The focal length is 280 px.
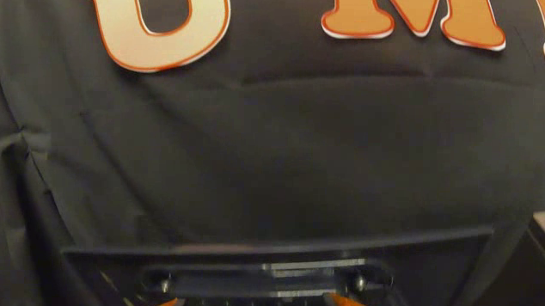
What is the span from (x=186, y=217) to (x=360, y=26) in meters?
0.58

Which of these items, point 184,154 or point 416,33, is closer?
point 416,33

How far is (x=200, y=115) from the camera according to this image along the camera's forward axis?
1.680 feet

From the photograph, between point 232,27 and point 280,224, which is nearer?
point 232,27

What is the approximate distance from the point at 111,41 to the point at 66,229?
1.701ft

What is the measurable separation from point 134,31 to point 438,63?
21.83 inches

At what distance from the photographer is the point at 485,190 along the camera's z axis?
481mm

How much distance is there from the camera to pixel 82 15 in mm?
446

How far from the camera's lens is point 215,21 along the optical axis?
430mm

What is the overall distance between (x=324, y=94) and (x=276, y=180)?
0.681 ft

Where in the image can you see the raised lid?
[278, 253]

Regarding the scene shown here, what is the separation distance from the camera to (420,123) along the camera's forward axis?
1.499 ft

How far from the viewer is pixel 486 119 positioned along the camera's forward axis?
1.403 feet

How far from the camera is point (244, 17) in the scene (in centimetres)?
42.4

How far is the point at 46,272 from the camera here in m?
0.45

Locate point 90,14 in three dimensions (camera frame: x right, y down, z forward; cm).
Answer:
(-37.5, -36.8, 44.3)

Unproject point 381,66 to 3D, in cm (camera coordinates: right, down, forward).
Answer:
(18.2, -17.1, 43.0)

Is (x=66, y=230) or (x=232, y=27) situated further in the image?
(x=66, y=230)
